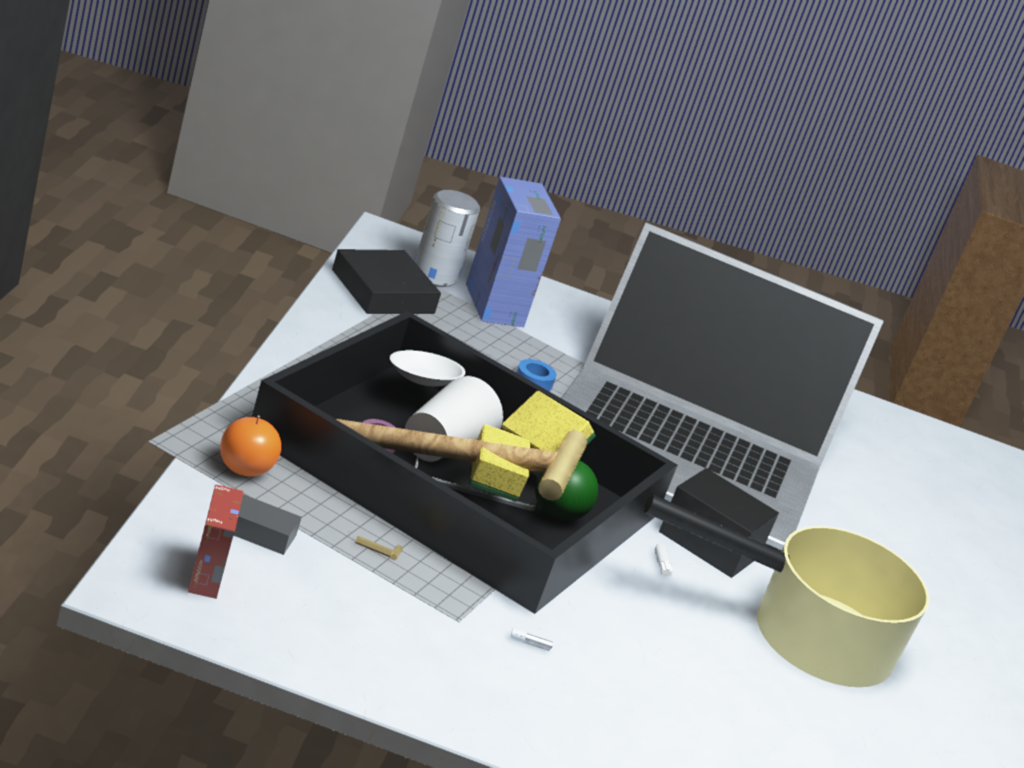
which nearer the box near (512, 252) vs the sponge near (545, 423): The sponge
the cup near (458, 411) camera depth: 6.9 ft
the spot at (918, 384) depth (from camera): 15.3 ft
